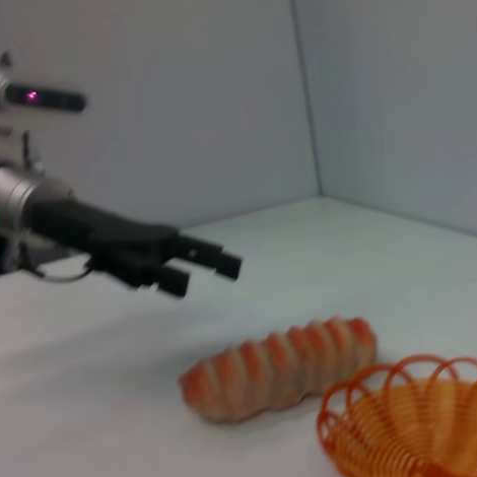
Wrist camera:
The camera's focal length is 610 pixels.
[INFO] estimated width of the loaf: 52 mm
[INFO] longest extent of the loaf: 140 mm
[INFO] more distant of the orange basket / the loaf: the loaf
